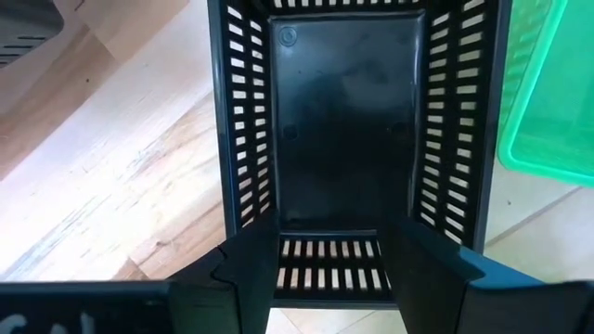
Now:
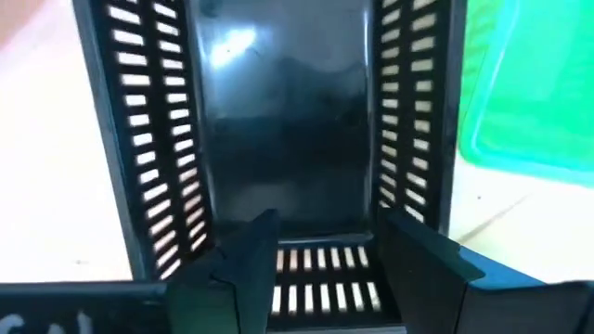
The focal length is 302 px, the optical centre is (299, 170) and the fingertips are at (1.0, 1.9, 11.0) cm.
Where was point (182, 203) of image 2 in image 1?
[258, 195]
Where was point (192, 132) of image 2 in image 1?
[267, 137]
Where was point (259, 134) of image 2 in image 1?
[320, 140]
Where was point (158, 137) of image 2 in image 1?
[248, 140]
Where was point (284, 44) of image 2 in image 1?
[345, 66]
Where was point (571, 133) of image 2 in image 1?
out of view
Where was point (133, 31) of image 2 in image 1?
[239, 57]
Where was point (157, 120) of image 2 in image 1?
[248, 126]
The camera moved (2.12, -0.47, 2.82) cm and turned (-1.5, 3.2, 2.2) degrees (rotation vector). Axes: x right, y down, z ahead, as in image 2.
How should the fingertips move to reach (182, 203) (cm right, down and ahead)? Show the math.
In image 1: (258, 195)
Lens distortion: small
Corrected for the turn = (258, 195) rotated by (1.5, -3.2, -2.2) degrees = (242, 189)
Shift in x = 242 - 182 = 60 px
Pixels from centre = 242 - 299 = -57 px
Depth = (focal length × move right - pixels from centre × move ahead) / shift = (302 × 2.12 - (-57) × 2.82) / 60 = (640.24 - (-160.74)) / 60 = 800.98 / 60 = 13.3 cm
Right of the camera = (x - centre x) × depth / focal length = (182 - 299) × 13.3 / 302 = -5.2 cm
Down from the camera = (y - centre y) × depth / focal length = (203 - 170) × 13.3 / 302 = 1.5 cm
Offset = (right, down, depth) - fingertips = (-5.2, 1.5, 13.3) - (1.0, 1.9, 11.0) = (-6.2, -0.4, 2.3) cm
Would the fingertips close on that exact spot? no
